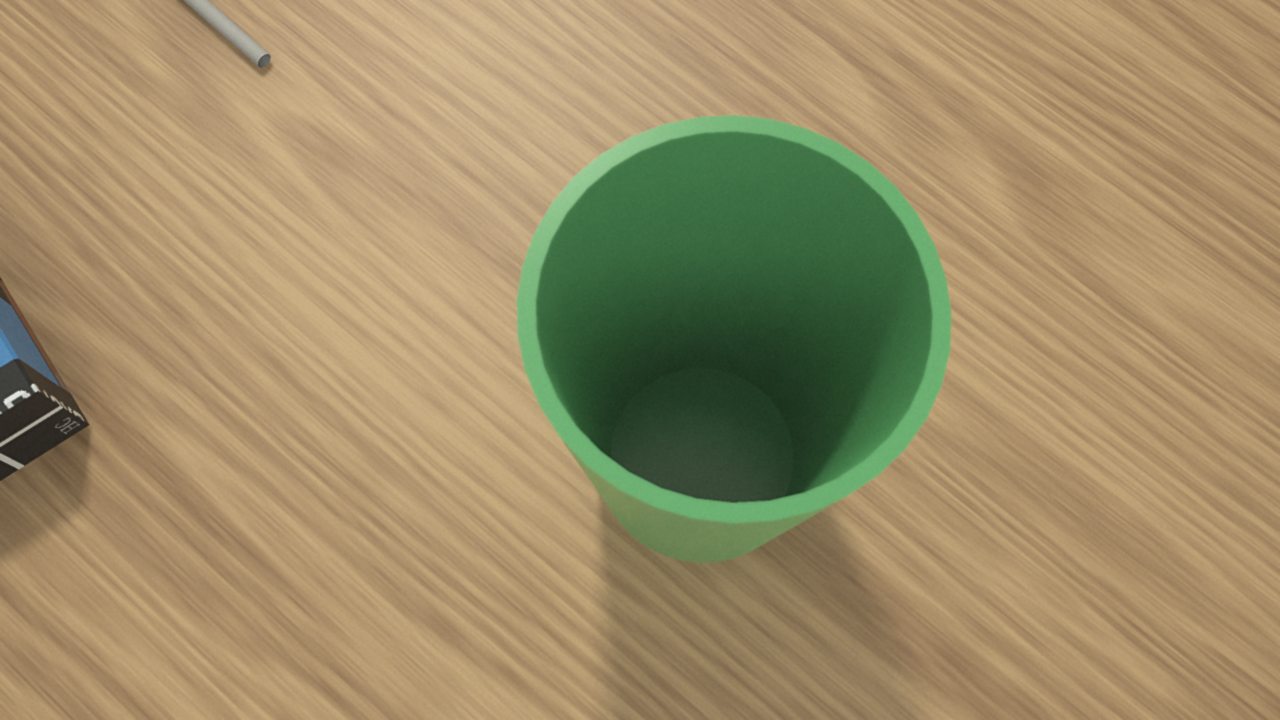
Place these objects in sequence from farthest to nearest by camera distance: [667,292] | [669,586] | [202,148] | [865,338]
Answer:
[202,148], [669,586], [667,292], [865,338]

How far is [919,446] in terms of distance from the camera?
290mm

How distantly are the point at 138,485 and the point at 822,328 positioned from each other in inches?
6.25

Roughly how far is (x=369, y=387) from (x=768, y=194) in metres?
0.118

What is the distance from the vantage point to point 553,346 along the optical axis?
0.692 feet

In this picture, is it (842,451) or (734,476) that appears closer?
(842,451)

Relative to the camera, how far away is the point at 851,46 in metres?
0.324

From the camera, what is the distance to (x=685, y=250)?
0.788 ft

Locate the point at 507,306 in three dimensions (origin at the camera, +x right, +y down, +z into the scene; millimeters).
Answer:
(-32, -13, 300)

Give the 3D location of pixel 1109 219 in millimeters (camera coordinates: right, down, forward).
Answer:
(115, -34, 308)

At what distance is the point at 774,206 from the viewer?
0.224 metres

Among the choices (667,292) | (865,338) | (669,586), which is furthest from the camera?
(669,586)

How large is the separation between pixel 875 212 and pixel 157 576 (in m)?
0.178

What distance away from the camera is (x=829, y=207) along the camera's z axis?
0.216 m

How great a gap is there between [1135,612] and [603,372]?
0.427 feet

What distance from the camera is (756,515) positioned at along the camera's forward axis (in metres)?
0.186

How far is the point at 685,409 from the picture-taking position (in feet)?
0.945

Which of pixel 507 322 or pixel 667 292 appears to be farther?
pixel 507 322

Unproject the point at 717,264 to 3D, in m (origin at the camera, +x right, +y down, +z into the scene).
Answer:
(0.015, -0.019, 0.247)

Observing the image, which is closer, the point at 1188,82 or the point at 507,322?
the point at 507,322

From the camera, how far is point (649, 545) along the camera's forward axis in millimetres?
272

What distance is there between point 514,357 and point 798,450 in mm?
70
